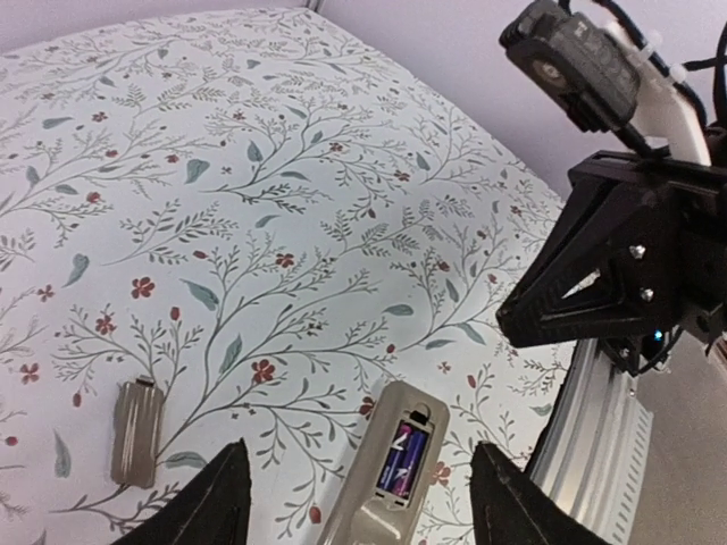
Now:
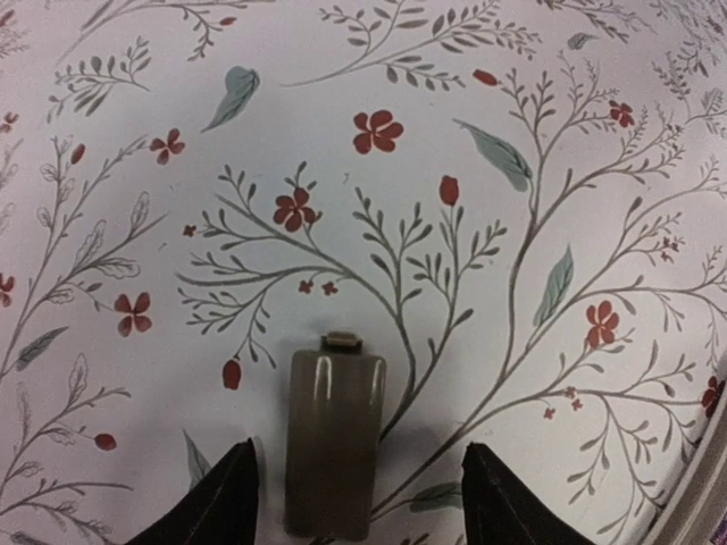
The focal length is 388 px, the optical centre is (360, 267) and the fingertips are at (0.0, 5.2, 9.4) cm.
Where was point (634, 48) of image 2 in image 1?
[308, 215]
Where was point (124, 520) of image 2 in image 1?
[21, 486]
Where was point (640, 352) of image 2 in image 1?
[293, 384]
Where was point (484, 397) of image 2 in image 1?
[195, 408]
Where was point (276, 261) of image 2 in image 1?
[96, 348]
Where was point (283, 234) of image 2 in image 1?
[99, 336]
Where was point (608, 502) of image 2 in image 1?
[294, 470]
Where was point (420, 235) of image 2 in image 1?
[160, 334]
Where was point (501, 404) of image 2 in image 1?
[205, 411]
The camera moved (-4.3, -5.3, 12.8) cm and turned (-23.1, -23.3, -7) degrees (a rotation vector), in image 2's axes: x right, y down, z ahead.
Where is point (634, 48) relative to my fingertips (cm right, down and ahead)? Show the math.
Match in image 1: (308, 215)
Lens distortion: too large to triangulate
Depth by eye: about 13.6 cm
Right of the camera: about 13.4 cm
Down from the camera: about -10.7 cm
Offset = (right, down, depth) - fingertips = (13.4, -10.7, 13.6) - (0.0, 5.2, 9.4) = (13.4, -15.9, 4.2) cm
Is that point where the fingertips would close? no
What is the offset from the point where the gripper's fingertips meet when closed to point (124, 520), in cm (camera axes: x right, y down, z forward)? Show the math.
Match in image 1: (21, 486)
Lens distortion: too large to triangulate
Depth by eye: about 8.9 cm
Right of the camera: about -7.4 cm
Down from the camera: about 8.0 cm
Offset = (right, down, depth) - fingertips = (-7.4, 8.0, 8.9) - (0.0, 5.2, 9.4) = (-7.4, 2.8, -0.5) cm
Is that point where the fingertips would close? no
